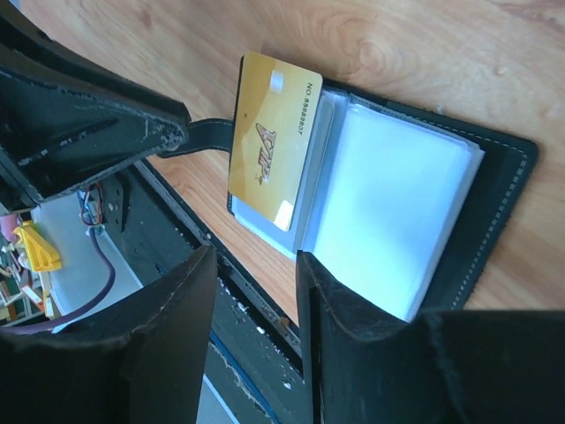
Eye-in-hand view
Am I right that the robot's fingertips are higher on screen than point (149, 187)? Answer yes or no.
no

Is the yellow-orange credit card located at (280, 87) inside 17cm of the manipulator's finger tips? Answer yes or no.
yes

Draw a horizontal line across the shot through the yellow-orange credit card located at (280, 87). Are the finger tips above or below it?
below

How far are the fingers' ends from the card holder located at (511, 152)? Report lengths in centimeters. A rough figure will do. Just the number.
10

